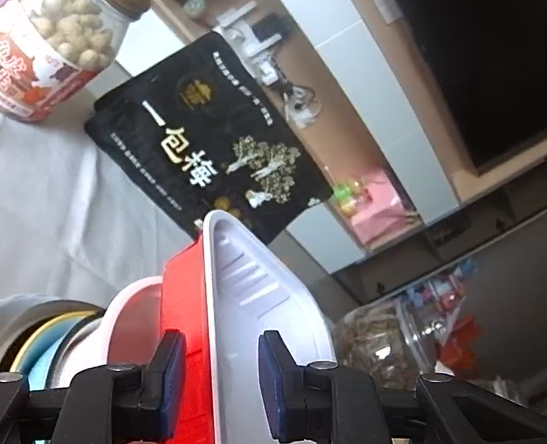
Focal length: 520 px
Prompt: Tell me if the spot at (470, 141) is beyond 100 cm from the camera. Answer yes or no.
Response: yes

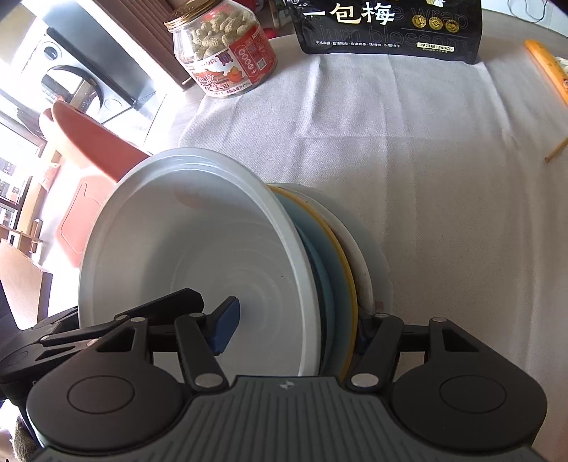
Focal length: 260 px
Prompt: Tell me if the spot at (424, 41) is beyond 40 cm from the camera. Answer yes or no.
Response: no

